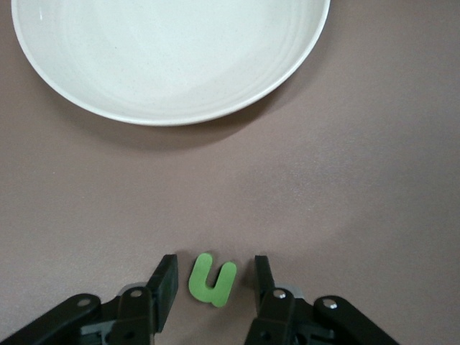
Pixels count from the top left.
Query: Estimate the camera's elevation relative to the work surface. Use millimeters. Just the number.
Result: 164
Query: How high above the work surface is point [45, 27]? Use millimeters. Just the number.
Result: 16
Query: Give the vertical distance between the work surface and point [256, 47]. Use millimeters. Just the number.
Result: 0
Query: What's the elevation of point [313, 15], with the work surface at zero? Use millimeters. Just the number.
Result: 19
